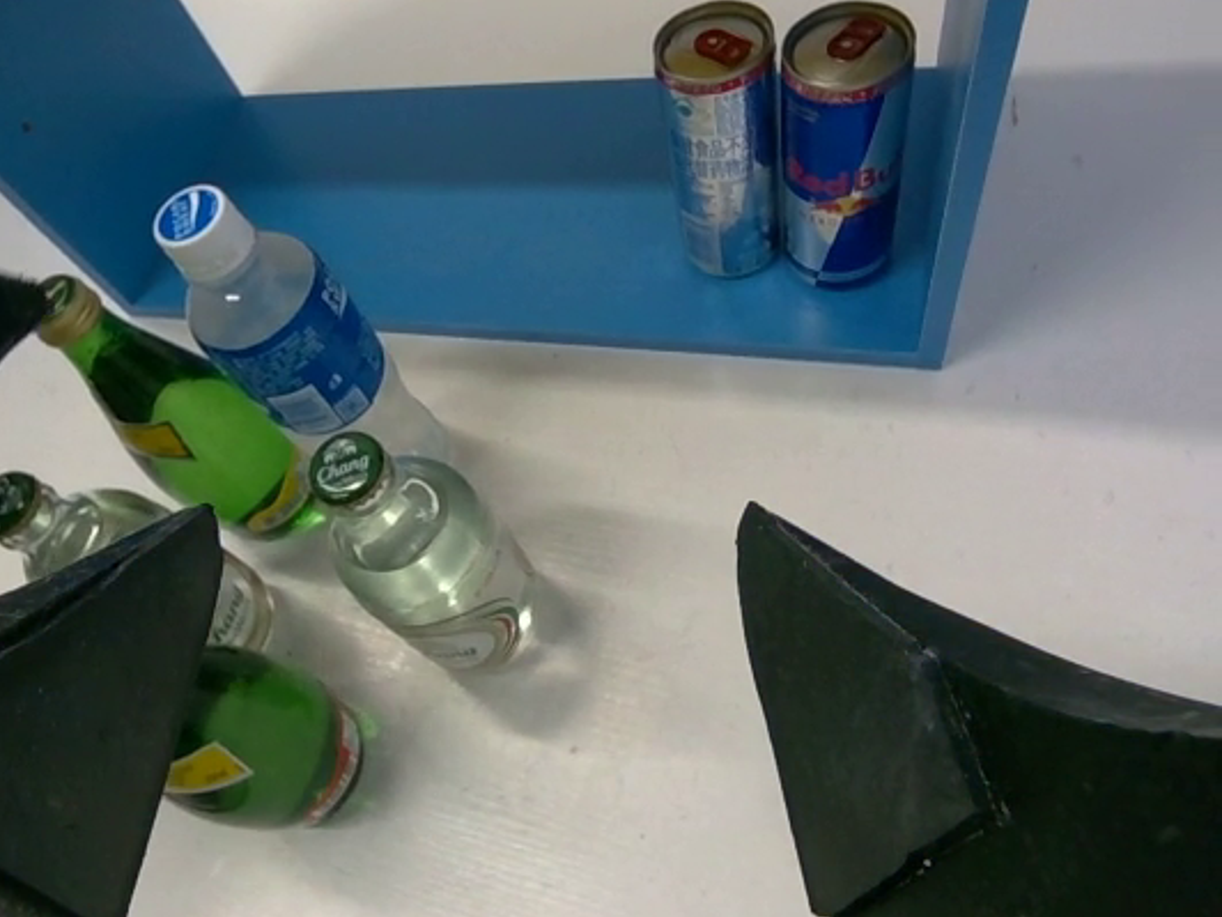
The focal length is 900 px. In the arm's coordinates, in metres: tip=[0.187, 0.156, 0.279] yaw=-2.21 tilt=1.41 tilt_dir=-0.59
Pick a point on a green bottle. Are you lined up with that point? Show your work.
Green bottle: at (207, 447)
Spot straight below the gripper: (685, 781)
Error right in the picture: about -0.196 m
Error up in the picture: about 0.140 m
Picture right, in the arm's axes = (cos(yaw), sin(yaw)) = (cos(-2.21), sin(-2.21)) = (-0.597, -0.803)
Picture up, in the arm's axes = (-sin(yaw), cos(yaw)) = (0.803, -0.597)
Move = error right * picture right + error up * picture up = -0.196 * (-0.597, -0.803) + 0.140 * (0.803, -0.597) = (0.229, 0.074) m
Target = tip + move = (0.187, 0.156) + (0.229, 0.074) = (0.416, 0.230) m
Length of the move = sqrt(0.229^2 + 0.074^2) = 0.241 m
Lined up (within 0.02 m)? 0.241 >= 0.02, so no
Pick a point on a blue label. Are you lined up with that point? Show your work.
Blue label: at (315, 373)
Spot straight below the gripper: (685, 781)
Error right in the picture: about -0.121 m
Error up in the picture: about 0.143 m
Picture right, in the arm's axes = (cos(yaw), sin(yaw)) = (cos(-2.21), sin(-2.21)) = (-0.597, -0.803)
Picture up, in the arm's axes = (-sin(yaw), cos(yaw)) = (0.803, -0.597)
Move = error right * picture right + error up * picture up = -0.121 * (-0.597, -0.803) + 0.143 * (0.803, -0.597) = (0.187, 0.012) m
Target = tip + move = (0.187, 0.156) + (0.187, 0.012) = (0.374, 0.168) m
Length of the move = sqrt(0.187^2 + 0.012^2) = 0.187 m
Lined up (within 0.02 m)? 0.187 >= 0.02, so no
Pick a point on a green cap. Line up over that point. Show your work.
Green cap: at (345, 469)
Spot straight below the gripper: (685, 781)
Error right in the picture: about -0.084 m
Error up in the picture: about 0.077 m
Picture right, in the arm's axes = (cos(yaw), sin(yaw)) = (cos(-2.21), sin(-2.21)) = (-0.597, -0.803)
Picture up, in the arm's axes = (-sin(yaw), cos(yaw)) = (0.803, -0.597)
Move = error right * picture right + error up * picture up = -0.084 * (-0.597, -0.803) + 0.077 * (0.803, -0.597) = (0.112, 0.021) m
Target = tip + move = (0.187, 0.156) + (0.112, 0.021) = (0.299, 0.177) m
Length of the move = sqrt(0.112^2 + 0.021^2) = 0.114 m
Already lined up (within 0.02 m)? 0.114 >= 0.02, so no
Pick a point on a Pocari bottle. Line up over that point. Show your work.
Pocari bottle: at (269, 311)
Spot straight below the gripper: (685, 781)
Error right in the picture: about -0.125 m
Error up in the picture: about 0.151 m
Picture right, in the arm's axes = (cos(yaw), sin(yaw)) = (cos(-2.21), sin(-2.21)) = (-0.597, -0.803)
Picture up, in the arm's axes = (-sin(yaw), cos(yaw)) = (0.803, -0.597)
Move = error right * picture right + error up * picture up = -0.125 * (-0.597, -0.803) + 0.151 * (0.803, -0.597) = (0.196, 0.010) m
Target = tip + move = (0.187, 0.156) + (0.196, 0.010) = (0.383, 0.166) m
Length of the move = sqrt(0.196^2 + 0.010^2) = 0.196 m
Already lined up (within 0.02 m)? 0.196 >= 0.02, so no
